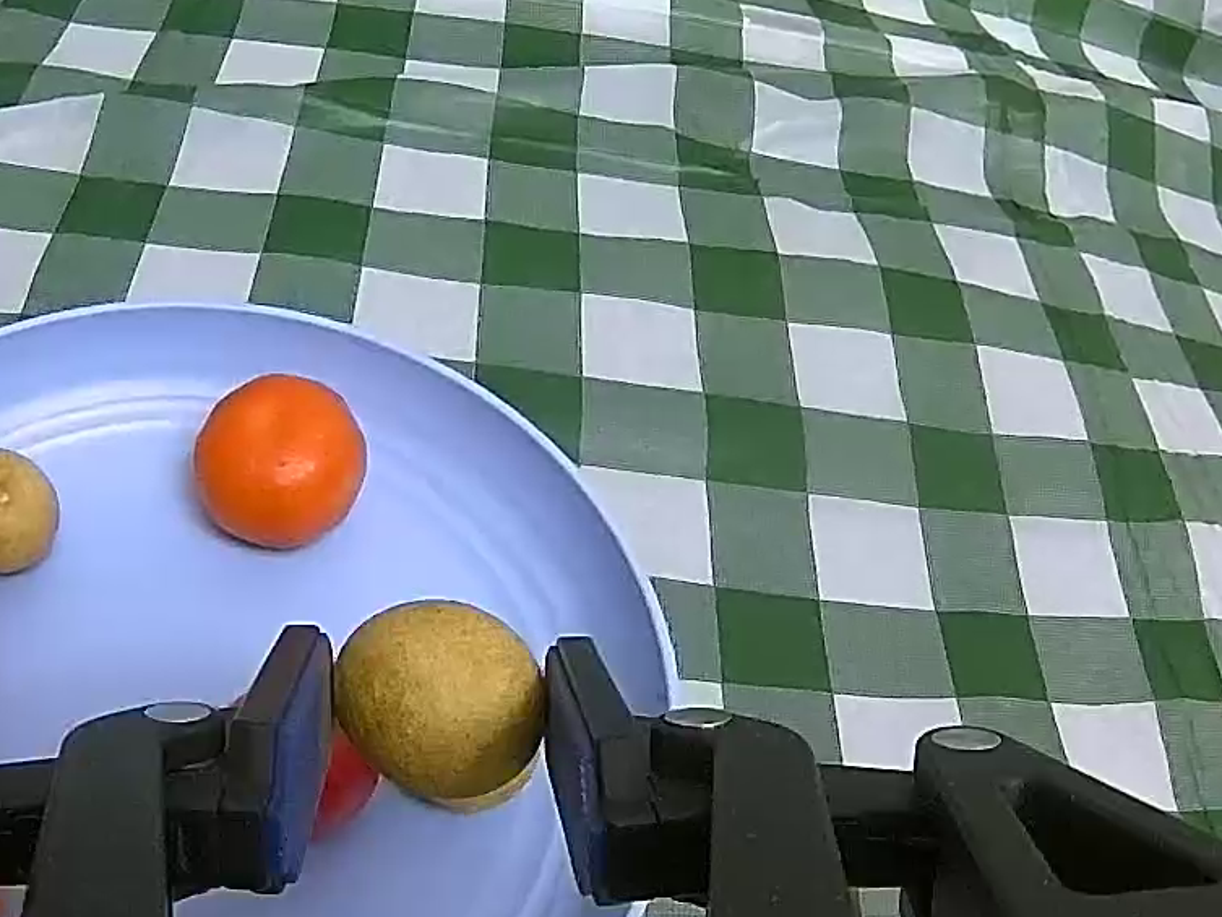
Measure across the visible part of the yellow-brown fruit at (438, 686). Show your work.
True size ≈ 2.5 cm
Edge pixels: (438, 599), (438, 807)
Size in the image = 807 − 599 = 208 px
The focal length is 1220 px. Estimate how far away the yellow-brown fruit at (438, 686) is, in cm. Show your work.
Depth = focal length × true size ÷ size in the image = 1220 × 2.5 ÷ 208 = 14.7 cm
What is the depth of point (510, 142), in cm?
38.3
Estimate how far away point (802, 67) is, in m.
0.427
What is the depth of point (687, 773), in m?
0.100
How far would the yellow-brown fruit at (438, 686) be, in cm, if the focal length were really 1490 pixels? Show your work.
Depth = focal length × true size ÷ size in the image = 1490 × 2.5 ÷ 208 = 17.9 cm
